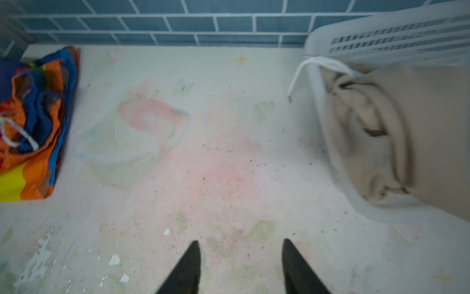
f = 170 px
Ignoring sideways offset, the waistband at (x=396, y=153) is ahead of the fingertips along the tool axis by 8.9 cm.
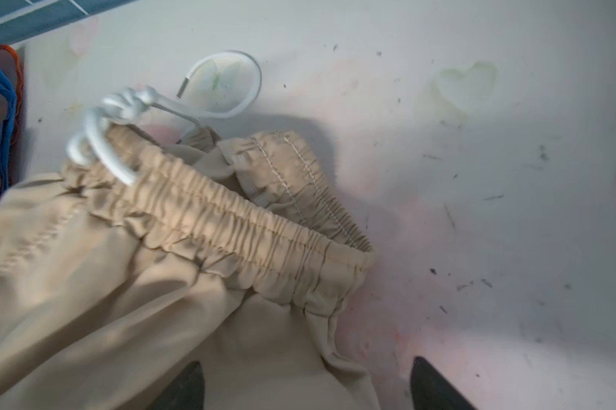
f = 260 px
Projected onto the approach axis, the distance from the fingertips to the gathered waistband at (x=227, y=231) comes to 4.9 cm.
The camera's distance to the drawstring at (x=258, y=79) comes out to 21.9 cm.
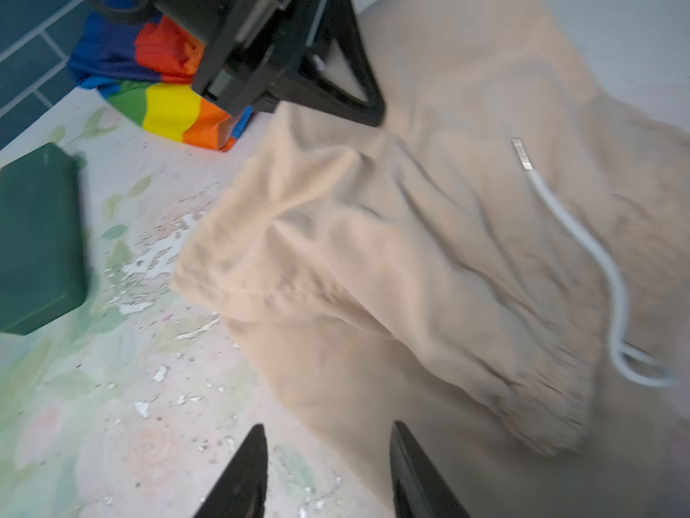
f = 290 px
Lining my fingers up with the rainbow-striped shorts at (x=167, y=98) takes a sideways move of 17.0 cm to the left.
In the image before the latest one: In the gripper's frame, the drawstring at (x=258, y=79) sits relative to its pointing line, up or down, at 9.1 cm up.
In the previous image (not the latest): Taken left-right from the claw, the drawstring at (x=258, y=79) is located 3.4 cm to the left.
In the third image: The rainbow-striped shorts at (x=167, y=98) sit 32.8 cm from the camera.
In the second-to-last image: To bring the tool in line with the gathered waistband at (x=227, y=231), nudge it left.
